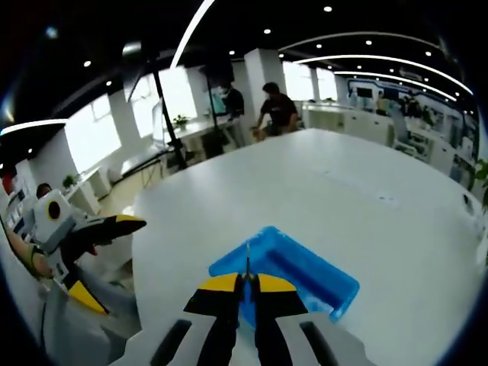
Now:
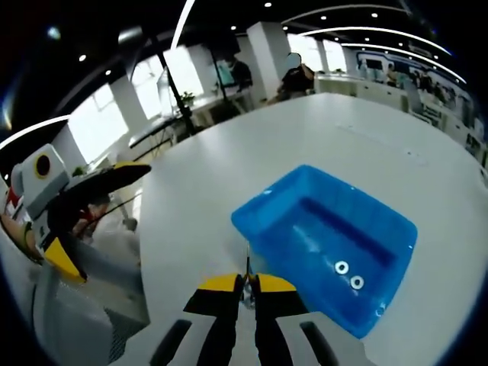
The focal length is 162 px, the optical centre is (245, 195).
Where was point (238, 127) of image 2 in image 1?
[224, 167]
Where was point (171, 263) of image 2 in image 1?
[162, 295]
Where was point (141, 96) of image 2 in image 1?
[136, 113]
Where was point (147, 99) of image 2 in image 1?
[142, 117]
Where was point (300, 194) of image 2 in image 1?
[267, 247]
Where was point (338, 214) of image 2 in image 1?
[297, 266]
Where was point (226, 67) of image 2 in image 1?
[219, 95]
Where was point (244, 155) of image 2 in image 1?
[226, 202]
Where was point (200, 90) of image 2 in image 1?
[194, 113]
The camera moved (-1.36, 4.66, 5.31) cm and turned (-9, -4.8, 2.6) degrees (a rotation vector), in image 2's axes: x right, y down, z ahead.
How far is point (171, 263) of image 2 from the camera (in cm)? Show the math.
Match in image 1: (162, 295)
Lens distortion: too large to triangulate
Depth ≈ 20.2 cm
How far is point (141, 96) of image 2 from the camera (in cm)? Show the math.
Match in image 1: (136, 113)
Lens distortion: too large to triangulate
Depth ≈ 272.1 cm
